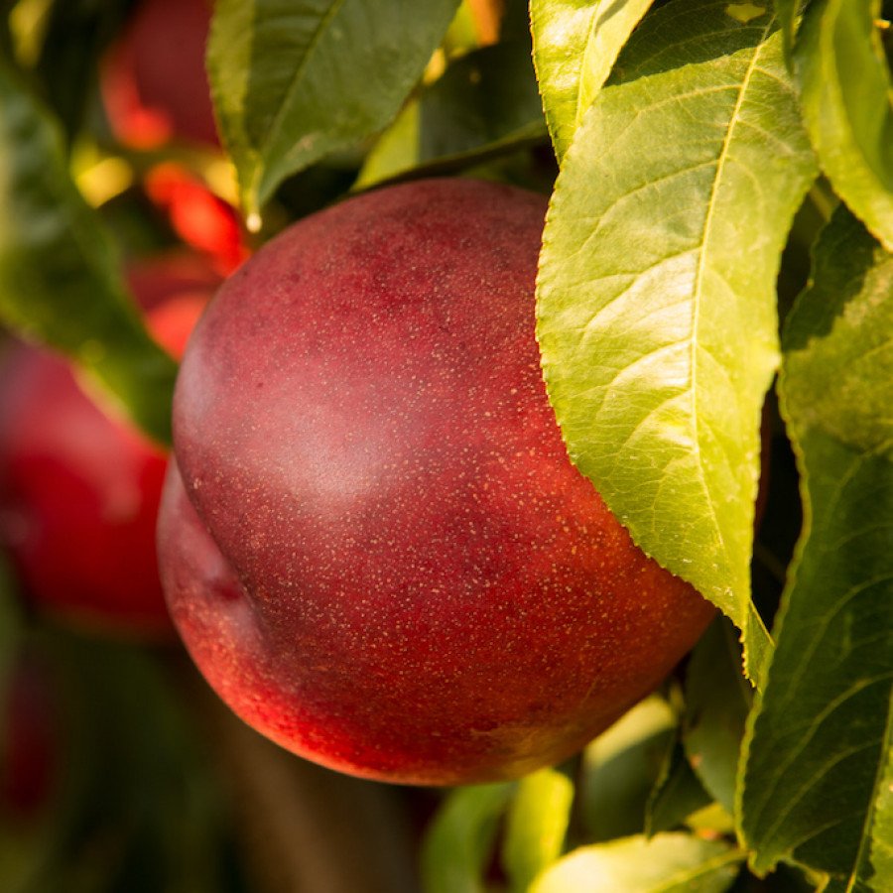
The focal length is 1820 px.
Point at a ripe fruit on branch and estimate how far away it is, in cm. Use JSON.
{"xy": [402, 502], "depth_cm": 20.2}
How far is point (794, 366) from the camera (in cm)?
18.4
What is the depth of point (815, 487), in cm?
18.3
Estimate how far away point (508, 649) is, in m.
0.205
